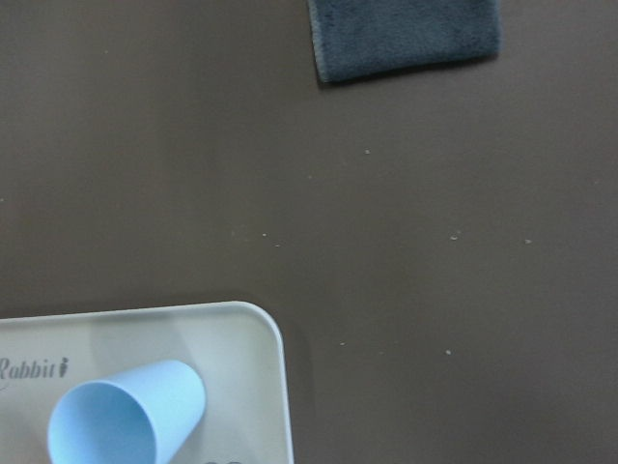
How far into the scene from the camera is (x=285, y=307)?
32.8cm

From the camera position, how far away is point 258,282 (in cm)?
33.3

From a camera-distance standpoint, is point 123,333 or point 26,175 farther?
point 26,175

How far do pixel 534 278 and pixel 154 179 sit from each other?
28.6 centimetres

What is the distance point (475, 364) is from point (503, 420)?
0.039 meters

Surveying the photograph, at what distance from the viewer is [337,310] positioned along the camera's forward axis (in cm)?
32.0

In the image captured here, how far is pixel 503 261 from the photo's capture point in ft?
0.967

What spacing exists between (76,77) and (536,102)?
353mm

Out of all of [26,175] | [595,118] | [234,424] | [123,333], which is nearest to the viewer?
[595,118]

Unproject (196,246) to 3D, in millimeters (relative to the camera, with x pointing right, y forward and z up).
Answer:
(-88, 345, -13)

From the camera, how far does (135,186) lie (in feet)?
1.171

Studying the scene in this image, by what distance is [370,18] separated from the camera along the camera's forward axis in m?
0.306

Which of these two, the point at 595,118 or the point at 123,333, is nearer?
the point at 595,118

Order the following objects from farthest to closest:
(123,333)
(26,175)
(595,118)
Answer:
(26,175) > (123,333) > (595,118)

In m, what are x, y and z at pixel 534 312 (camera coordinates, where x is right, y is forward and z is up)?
(0.146, 0.290, -0.053)

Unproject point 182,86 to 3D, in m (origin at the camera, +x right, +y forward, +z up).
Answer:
(-0.099, 0.348, 0.112)

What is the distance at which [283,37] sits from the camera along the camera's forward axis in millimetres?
329

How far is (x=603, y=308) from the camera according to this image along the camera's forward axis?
28.1 centimetres

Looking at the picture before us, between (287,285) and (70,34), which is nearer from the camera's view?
(287,285)

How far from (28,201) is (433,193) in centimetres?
33.3

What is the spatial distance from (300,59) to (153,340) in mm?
243

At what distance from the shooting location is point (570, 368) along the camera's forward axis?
286 millimetres

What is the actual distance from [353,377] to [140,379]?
14.3 centimetres
